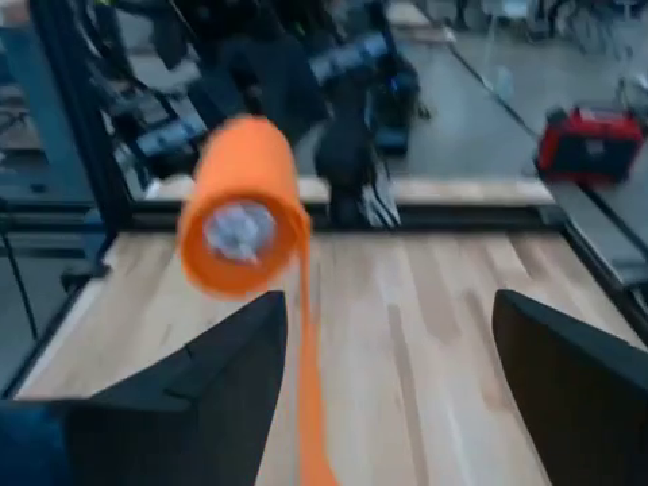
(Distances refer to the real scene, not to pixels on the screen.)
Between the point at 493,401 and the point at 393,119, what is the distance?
2440 mm

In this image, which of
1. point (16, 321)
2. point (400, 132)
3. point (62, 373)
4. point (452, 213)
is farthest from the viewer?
point (400, 132)

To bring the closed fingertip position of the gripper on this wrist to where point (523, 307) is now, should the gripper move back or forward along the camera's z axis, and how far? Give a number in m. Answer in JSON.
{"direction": "back", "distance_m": 0.018}

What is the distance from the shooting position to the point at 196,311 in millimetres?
572

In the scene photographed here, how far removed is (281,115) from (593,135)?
2526mm

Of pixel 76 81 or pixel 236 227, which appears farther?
pixel 76 81

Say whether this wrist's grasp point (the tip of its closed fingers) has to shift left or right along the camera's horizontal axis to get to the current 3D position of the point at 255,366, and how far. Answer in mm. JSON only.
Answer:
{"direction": "left", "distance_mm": 30}

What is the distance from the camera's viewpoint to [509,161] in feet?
8.75

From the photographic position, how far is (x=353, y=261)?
0.66 meters

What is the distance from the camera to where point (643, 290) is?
1.825 feet

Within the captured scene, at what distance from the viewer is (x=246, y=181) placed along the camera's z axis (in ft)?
0.44

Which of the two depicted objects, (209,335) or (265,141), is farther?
(265,141)

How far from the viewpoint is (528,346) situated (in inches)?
3.41

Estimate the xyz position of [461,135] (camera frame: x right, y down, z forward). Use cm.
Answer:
(95.2, -74.5, 297.2)

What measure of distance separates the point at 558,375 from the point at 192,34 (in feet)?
0.90

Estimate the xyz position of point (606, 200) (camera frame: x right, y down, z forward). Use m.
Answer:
(1.560, -0.235, 2.299)

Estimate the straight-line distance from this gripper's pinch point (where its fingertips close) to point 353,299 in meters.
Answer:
0.48

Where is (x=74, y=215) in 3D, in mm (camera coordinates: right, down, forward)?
(-396, -44, 720)

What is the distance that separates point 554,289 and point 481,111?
3108mm

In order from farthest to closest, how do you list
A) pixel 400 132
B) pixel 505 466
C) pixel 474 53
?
1. pixel 474 53
2. pixel 400 132
3. pixel 505 466

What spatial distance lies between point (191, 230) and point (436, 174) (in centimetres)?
252.6

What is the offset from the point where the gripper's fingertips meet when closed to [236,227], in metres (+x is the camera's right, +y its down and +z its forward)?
(-0.044, -0.023, 0.026)

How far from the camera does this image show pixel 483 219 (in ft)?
2.37

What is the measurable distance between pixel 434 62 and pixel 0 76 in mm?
3800

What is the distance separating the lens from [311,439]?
16.74 inches

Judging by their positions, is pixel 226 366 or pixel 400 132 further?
pixel 400 132

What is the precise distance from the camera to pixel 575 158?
2335 mm
